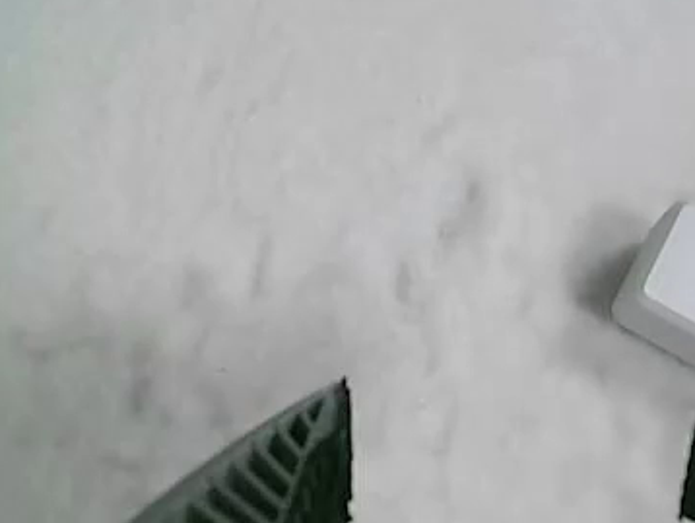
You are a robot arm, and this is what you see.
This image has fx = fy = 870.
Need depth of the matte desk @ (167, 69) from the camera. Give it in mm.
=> 247 millimeters
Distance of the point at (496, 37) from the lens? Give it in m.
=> 0.247 meters
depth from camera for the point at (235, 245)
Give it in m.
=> 0.226 meters
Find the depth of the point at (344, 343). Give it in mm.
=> 215 millimeters
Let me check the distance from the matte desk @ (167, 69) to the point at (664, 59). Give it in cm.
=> 14.0 centimeters
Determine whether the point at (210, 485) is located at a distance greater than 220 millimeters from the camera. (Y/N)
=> N
